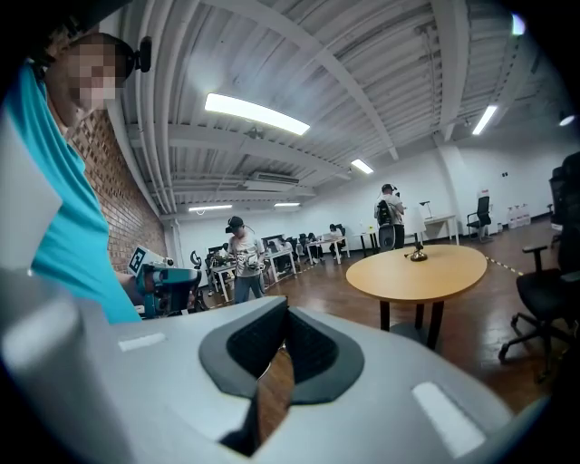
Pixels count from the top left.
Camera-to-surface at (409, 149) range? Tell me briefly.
The depth of the surface at (409, 149) is 10.0 ft.
